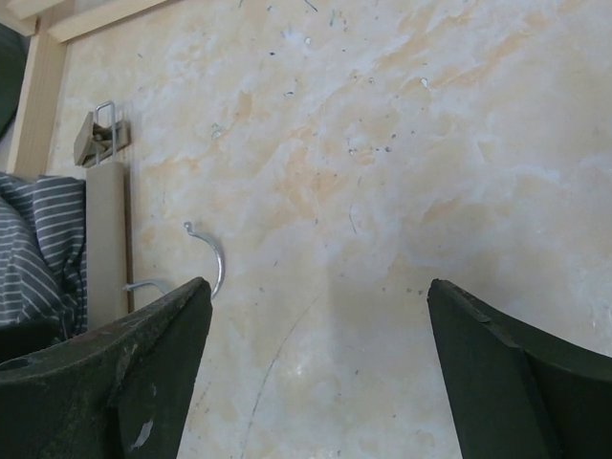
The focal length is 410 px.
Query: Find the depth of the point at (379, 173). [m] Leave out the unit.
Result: 0.216
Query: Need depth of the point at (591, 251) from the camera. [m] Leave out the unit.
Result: 0.161
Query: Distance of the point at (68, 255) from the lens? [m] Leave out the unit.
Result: 0.306
